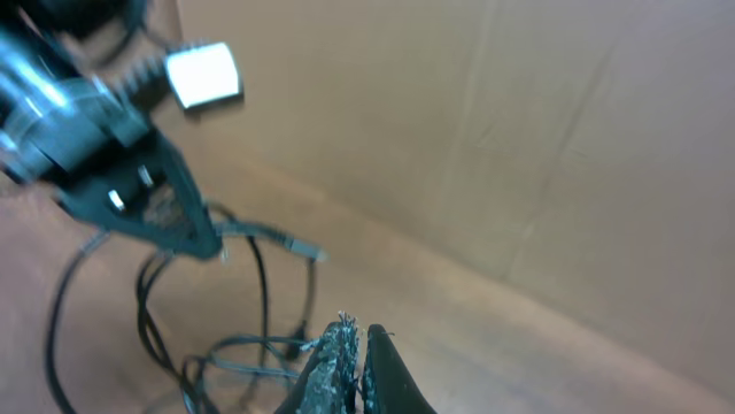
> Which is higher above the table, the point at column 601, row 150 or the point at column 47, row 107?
point at column 47, row 107
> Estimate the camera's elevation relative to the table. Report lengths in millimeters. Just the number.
465
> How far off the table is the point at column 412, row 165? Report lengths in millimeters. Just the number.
138
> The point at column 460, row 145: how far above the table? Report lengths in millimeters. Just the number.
202
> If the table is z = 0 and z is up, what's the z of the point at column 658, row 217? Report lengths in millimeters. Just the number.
203
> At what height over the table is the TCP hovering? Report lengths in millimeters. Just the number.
379
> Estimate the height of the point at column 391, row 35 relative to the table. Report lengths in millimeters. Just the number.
326
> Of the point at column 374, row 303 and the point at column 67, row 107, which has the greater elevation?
point at column 67, row 107
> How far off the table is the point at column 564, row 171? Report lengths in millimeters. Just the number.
217
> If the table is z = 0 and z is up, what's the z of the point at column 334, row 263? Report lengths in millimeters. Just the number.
0
